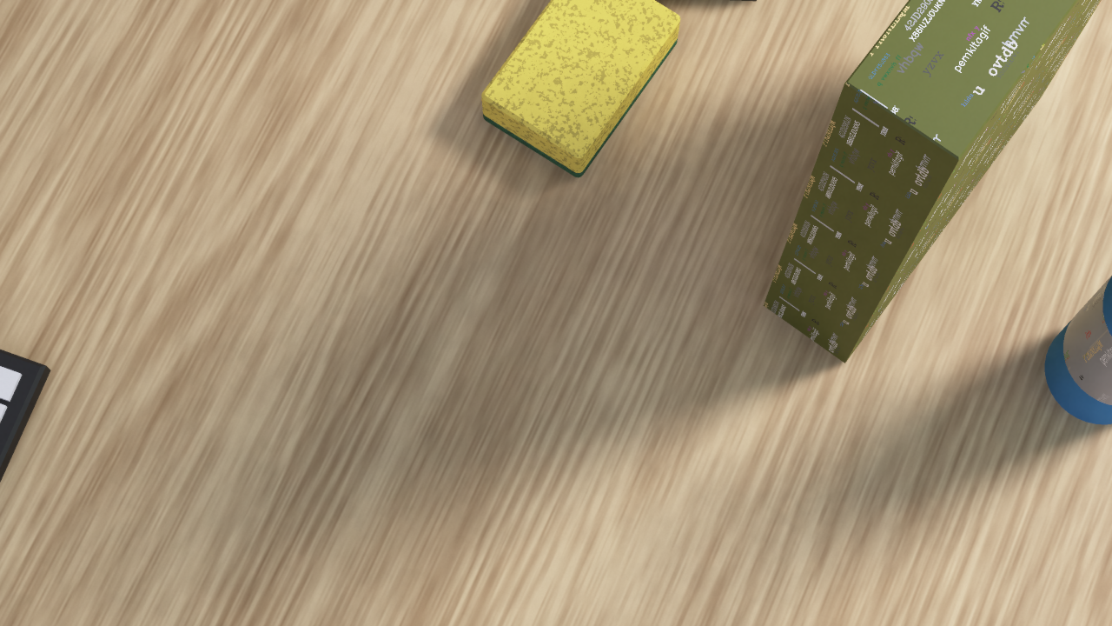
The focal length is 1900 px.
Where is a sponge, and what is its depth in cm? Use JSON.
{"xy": [579, 76], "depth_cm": 106.1}
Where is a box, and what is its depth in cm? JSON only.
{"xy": [912, 152], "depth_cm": 77.7}
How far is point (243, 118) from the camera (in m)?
1.088
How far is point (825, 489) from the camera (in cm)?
102.6
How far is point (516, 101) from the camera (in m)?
1.056
